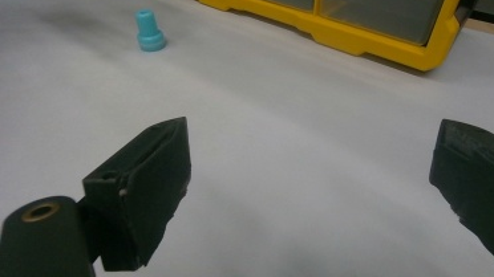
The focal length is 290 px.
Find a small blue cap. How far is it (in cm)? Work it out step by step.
Location: (152, 39)
Edges: (137, 36), (157, 26)
Size in pixels = sqrt((157 - 137)**2 + (36 - 26)**2) = 22 px
Physical size ~ 2.3 cm
Distance from the camera = focal length * physical size / size in pixels = 290 * 2.3 / 22 = 30.3 cm
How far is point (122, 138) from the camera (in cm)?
20.5
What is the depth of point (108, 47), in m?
0.30
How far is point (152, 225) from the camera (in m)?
0.07
